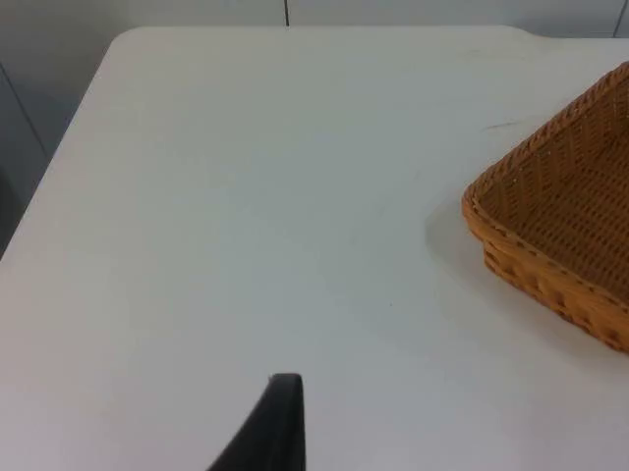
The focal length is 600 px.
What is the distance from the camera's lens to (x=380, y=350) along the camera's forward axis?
46.0 centimetres

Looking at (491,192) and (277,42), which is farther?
(277,42)

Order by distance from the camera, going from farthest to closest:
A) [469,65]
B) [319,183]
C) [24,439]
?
[469,65], [319,183], [24,439]

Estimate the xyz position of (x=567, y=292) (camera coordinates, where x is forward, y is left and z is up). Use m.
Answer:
(0.426, -0.175, -0.033)

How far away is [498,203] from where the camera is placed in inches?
20.15

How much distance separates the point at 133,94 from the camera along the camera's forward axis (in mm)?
700

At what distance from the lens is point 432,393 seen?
0.43 meters

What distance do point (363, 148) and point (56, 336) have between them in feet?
1.11

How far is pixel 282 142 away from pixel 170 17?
30.9cm

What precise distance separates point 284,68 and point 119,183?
253 millimetres

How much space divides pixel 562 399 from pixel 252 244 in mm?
278

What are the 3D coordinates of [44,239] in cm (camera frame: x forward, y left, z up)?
(54.9, 24.7, 0.6)

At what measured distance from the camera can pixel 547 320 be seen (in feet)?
1.56

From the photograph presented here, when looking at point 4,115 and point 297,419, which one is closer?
point 297,419

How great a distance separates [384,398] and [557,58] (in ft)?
1.64

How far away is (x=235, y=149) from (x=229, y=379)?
26.9cm

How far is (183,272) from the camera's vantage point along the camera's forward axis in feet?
1.70

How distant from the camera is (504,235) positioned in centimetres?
45.1

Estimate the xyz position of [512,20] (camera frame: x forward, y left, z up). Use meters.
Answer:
(0.767, -0.245, 0.286)

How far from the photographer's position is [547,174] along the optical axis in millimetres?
550

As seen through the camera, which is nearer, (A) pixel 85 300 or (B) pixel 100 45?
(A) pixel 85 300

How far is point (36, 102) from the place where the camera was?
0.93 m

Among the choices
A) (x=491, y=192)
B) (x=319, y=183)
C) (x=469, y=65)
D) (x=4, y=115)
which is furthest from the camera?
(x=4, y=115)
